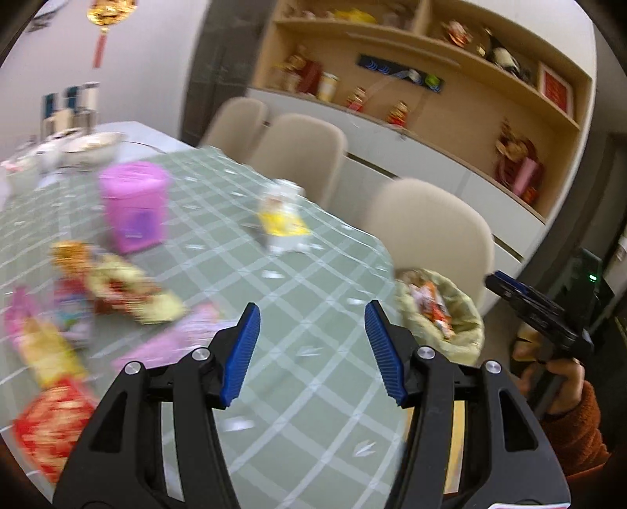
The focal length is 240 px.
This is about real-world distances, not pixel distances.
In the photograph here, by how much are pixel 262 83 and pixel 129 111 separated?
1.099 meters

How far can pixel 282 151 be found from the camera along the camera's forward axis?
3.069 ft

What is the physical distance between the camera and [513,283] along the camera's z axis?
233mm

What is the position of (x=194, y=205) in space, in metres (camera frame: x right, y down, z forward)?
(-0.189, -0.072, 0.356)

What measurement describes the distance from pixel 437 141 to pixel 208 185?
1.095 m

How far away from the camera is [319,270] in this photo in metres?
0.318

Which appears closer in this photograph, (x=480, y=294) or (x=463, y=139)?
(x=480, y=294)

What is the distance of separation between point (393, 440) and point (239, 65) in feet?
5.727

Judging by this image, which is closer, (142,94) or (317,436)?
(317,436)

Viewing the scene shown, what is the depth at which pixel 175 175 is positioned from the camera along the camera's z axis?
0.420 m

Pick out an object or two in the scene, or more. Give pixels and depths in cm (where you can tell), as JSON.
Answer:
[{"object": "green checked tablecloth", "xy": [297, 304], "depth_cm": 26.1}, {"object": "red packet", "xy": [50, 426]}, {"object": "pink box", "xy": [133, 208], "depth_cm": 20.5}, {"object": "yellow-green bag", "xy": [459, 332], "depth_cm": 42.4}, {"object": "white-and-yellow toy", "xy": [283, 223], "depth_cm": 32.2}]

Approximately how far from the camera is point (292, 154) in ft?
3.024

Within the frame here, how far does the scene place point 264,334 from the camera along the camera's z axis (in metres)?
0.218

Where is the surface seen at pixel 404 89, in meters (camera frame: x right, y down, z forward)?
(0.483, -0.828, 0.971)

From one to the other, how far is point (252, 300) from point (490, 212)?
0.952 metres

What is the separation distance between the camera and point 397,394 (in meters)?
0.066

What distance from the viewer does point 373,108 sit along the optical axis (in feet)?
3.613

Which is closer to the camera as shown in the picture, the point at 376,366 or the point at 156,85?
the point at 376,366
